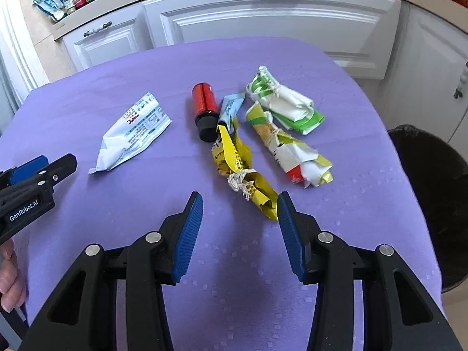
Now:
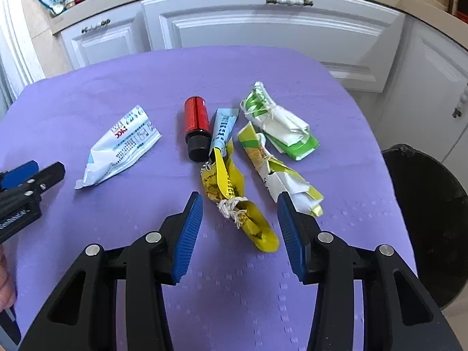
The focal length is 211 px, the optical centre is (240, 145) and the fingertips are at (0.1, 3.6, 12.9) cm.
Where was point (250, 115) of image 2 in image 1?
[256, 96]
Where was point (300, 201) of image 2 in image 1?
[309, 169]
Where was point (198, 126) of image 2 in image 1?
[206, 108]
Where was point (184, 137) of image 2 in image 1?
[194, 120]
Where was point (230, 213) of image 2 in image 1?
[238, 186]
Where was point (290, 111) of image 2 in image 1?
[294, 90]
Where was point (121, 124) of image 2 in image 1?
[132, 111]
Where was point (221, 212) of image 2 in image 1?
[231, 186]
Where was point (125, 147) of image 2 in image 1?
[137, 133]
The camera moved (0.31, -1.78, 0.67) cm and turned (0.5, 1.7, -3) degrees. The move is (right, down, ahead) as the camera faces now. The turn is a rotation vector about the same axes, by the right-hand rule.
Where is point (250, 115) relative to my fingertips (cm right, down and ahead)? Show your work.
Same point in image 1: (256, 96)
Lens distortion: too large to triangulate
Estimated depth ≈ 19.7 cm
Right of the camera = (x - centre x) * depth / focal length = (250 - 240) * 19.7 / 211 = 0.9 cm
Down from the camera = (y - centre y) * depth / focal length = (115 - 145) * 19.7 / 211 = -2.8 cm
Offset = (right, down, depth) - fingertips = (0.9, -2.8, 19.7) - (0.1, 3.6, 12.9) = (0.8, -6.4, 6.8) cm
Would closing now pinch that exact spot? no
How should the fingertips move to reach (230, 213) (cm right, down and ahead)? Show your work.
Same point in image 1: (238, 186)
Lens distortion: too large to triangulate
Estimated depth ≈ 13.3 cm
Right of the camera = (x - centre x) * depth / focal length = (230 - 240) * 13.3 / 211 = -0.6 cm
Down from the camera = (y - centre y) * depth / focal length = (213 - 145) * 13.3 / 211 = 4.3 cm
Offset = (right, down, depth) - fingertips = (-0.6, 4.3, 13.3) - (0.1, 3.6, 12.9) = (-0.7, 0.7, 0.4) cm
Would closing now pinch that exact spot? yes
